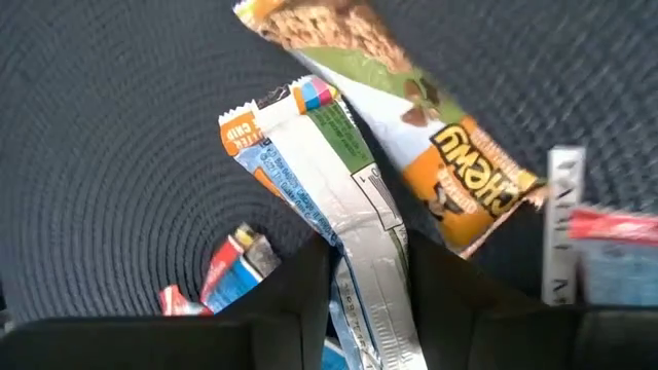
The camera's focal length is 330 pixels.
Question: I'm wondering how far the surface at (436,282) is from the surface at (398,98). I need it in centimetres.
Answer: In the real scene, the surface at (398,98) and the surface at (436,282) are separated by 6.1 centimetres, point to point.

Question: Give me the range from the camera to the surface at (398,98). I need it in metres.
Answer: Looking through the camera, the surface at (398,98) is about 0.109 metres away.

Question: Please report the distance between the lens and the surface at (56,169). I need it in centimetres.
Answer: The camera is separated from the surface at (56,169) by 19.4 centimetres.

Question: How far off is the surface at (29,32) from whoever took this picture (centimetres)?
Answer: The camera sees the surface at (29,32) at a depth of 18.7 centimetres.

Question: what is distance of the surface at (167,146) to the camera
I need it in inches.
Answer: The camera sees the surface at (167,146) at a depth of 6.4 inches.

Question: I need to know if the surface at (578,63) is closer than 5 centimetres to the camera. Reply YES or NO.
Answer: NO.

